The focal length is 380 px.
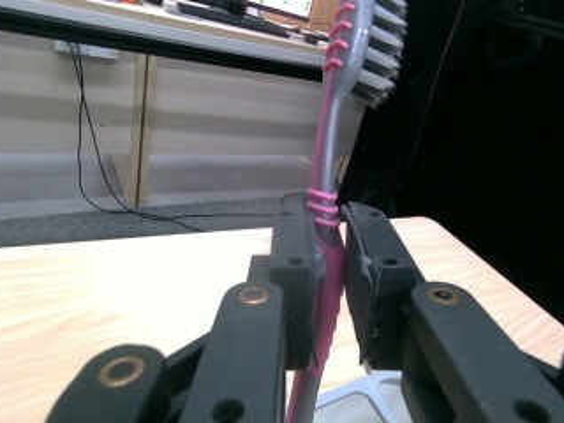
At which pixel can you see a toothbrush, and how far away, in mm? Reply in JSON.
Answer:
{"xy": [332, 219], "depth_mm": 100}

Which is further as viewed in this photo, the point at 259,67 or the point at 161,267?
the point at 259,67

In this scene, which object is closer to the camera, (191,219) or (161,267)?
(161,267)

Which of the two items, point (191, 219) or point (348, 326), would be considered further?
point (191, 219)

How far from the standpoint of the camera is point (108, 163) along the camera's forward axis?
142.1cm

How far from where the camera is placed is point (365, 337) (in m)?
0.082

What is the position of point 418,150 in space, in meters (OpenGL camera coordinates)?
(0.512, 0.228, -1.419)

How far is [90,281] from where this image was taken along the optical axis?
36.6 cm

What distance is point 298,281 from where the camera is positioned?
0.078 meters

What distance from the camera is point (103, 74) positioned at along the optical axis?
122.7cm

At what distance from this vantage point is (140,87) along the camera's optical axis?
1.299 metres

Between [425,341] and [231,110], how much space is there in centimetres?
153.6

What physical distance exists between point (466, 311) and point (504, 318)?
19.39 inches

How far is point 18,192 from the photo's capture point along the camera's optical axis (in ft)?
4.494

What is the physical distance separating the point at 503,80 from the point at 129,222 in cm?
138.4

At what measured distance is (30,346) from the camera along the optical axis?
298mm

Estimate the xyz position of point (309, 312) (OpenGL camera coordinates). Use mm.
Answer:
(6, -21, -80)

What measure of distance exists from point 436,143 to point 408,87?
0.744ft
